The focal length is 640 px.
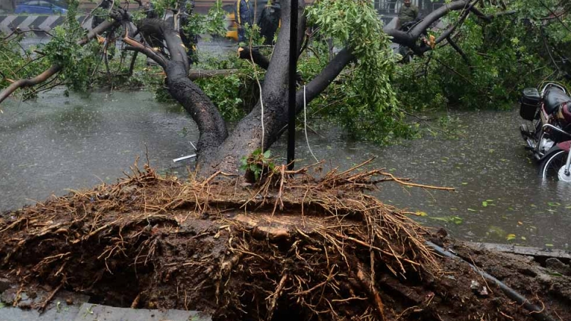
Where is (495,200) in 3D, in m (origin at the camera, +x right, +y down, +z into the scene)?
(2.03, 0.39, 6.24)

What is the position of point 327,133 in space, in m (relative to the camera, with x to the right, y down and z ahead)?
(0.58, -0.37, 8.81)

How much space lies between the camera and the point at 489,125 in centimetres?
947

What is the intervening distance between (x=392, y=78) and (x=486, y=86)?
198 cm

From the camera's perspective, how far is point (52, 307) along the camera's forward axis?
11.6 ft

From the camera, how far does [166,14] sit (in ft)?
34.0

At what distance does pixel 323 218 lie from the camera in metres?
3.75

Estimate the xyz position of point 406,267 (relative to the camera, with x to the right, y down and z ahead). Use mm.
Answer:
(683, 598, 3631)

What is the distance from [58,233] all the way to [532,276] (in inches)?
112

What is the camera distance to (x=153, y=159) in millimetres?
7340

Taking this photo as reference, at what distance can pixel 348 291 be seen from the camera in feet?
11.7

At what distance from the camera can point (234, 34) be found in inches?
698

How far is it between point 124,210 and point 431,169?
4.19 metres

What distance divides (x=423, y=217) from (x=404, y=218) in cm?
185

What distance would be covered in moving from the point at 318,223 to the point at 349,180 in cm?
57

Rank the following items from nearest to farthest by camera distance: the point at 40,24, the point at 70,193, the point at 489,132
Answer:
the point at 70,193, the point at 489,132, the point at 40,24

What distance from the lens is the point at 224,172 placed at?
13.7 feet

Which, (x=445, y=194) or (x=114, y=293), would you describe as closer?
(x=114, y=293)

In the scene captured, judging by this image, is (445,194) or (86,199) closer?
(86,199)

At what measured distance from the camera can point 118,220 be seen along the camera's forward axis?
3713mm

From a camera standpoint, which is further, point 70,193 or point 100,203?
point 70,193

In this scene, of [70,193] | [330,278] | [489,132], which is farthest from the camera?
[489,132]

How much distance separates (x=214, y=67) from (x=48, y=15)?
10.5m
